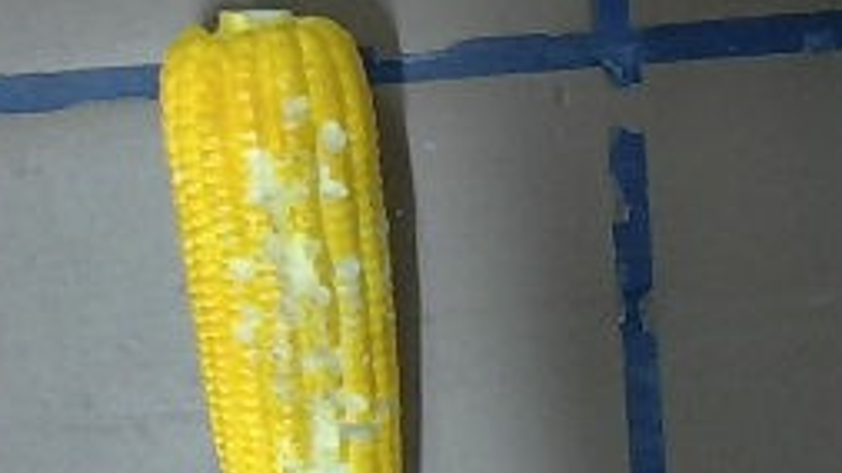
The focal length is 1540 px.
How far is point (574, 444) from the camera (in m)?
0.428
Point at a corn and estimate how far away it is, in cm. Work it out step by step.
Location: (271, 141)
Edge pixels: (200, 369), (395, 345)
Apparent size = √((395 − 200)² + (369 − 345)²) = 196 px
Actual size ≈ 4.8 cm
Depth = focal length × actual size ÷ apparent size = 1540 × 4.8 ÷ 196 = 37.7 cm
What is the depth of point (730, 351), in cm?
42.3
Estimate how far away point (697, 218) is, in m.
0.414
